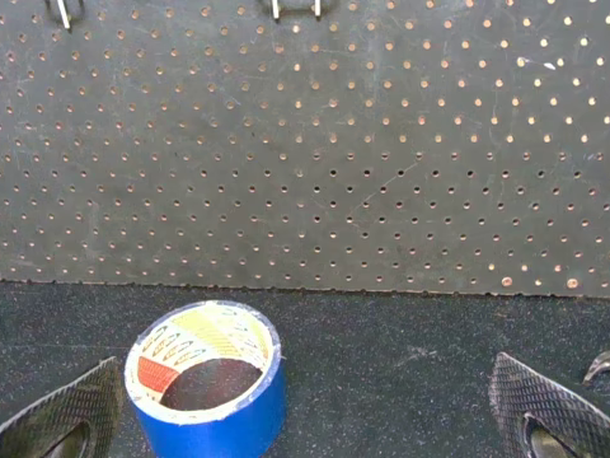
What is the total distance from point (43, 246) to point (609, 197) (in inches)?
18.34

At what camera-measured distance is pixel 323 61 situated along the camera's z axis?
291 millimetres

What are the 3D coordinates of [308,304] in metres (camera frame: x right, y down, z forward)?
(0.003, 0.063, 0.346)

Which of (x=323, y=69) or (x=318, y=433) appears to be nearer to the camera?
(x=318, y=433)

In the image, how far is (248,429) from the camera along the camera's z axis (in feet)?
0.72

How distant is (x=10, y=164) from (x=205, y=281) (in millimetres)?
189

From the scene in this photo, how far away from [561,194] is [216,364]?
0.916 ft

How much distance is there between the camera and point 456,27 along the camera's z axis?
275 millimetres

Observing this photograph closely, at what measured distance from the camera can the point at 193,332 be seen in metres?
0.27

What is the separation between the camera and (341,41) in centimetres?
28.5

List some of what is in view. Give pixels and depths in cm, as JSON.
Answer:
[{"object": "blue tape roll", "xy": [205, 383], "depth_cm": 28.0}]

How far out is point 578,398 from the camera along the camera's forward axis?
72 mm

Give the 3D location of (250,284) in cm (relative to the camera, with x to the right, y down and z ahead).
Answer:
(-4.7, 4.8, 36.4)

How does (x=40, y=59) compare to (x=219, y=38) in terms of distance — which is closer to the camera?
(x=219, y=38)

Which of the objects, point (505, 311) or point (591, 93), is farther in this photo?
point (505, 311)

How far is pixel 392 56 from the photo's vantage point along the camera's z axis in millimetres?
285

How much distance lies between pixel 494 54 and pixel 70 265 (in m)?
0.39

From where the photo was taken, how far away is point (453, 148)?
302 millimetres
